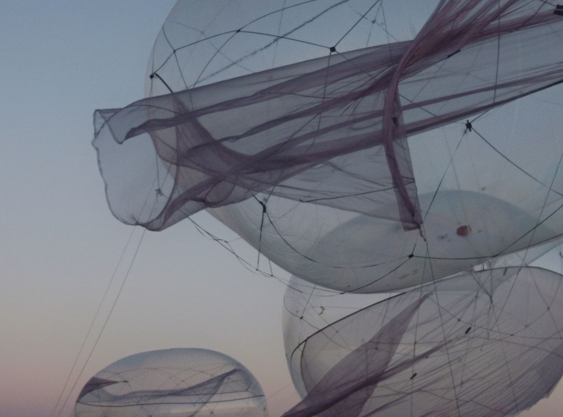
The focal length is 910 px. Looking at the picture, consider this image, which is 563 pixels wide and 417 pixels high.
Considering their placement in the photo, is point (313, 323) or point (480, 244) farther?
point (313, 323)

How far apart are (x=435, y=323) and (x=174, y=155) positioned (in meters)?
7.15

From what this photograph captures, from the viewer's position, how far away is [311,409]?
51.2 feet

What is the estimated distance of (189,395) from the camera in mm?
29584

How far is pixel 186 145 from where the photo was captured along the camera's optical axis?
10.7 meters

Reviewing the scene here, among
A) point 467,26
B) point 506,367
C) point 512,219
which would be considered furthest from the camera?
point 506,367

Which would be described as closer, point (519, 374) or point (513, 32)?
point (513, 32)

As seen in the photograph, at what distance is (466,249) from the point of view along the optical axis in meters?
13.1

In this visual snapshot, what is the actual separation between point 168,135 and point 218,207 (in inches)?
46.6

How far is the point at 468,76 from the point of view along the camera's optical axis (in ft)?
33.9

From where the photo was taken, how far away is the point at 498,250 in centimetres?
1333

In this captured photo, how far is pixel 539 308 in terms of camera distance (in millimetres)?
17449

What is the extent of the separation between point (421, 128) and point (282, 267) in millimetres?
4310

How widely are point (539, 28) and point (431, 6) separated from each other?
4.15 ft

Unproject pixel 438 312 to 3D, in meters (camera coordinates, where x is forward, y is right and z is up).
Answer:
(16.21, 2.79, -1.85)

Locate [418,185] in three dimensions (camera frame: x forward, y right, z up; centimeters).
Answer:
(1179, 177, 29)

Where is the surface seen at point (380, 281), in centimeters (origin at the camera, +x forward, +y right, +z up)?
(1376, 149, -110)

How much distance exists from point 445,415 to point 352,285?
525cm

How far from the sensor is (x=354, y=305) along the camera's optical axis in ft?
59.3

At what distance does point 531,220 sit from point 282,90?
4.37 meters

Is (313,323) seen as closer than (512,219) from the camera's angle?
No

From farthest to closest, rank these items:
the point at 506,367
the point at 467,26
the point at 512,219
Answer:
the point at 506,367, the point at 512,219, the point at 467,26

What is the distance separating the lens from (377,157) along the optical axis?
10.1 metres
